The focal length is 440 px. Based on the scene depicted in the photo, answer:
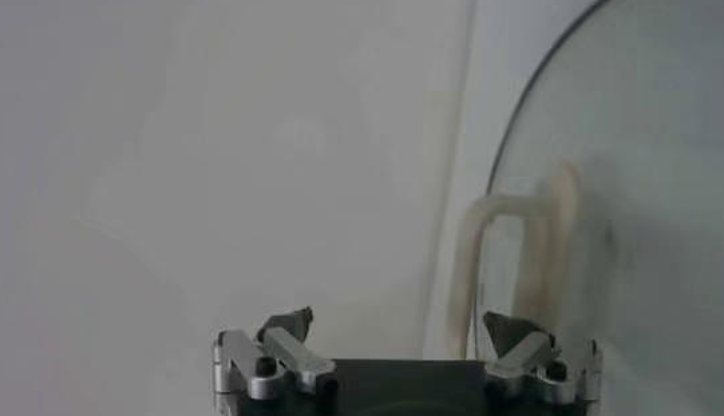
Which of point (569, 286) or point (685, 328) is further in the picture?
point (569, 286)

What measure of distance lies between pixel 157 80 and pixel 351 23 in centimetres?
18.2

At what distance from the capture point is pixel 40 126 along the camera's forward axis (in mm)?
405

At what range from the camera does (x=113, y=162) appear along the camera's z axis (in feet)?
1.376

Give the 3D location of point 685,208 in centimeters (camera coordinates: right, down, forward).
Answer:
(11.3, 0.0, 14.7)

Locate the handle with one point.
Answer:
[526, 252]

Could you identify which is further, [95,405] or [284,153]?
[95,405]

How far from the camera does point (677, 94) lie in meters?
0.155

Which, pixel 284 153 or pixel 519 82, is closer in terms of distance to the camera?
pixel 519 82

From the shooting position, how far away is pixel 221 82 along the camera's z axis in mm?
408

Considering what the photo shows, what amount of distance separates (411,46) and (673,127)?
11.48 inches

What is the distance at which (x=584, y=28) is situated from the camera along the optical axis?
216mm

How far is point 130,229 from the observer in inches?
17.27

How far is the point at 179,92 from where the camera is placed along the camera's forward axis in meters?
0.407

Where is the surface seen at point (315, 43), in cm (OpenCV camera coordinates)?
(-4.2, -15.0, 40.5)

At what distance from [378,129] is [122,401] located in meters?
0.407

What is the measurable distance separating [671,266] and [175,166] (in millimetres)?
402

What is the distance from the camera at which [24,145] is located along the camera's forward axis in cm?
40.8
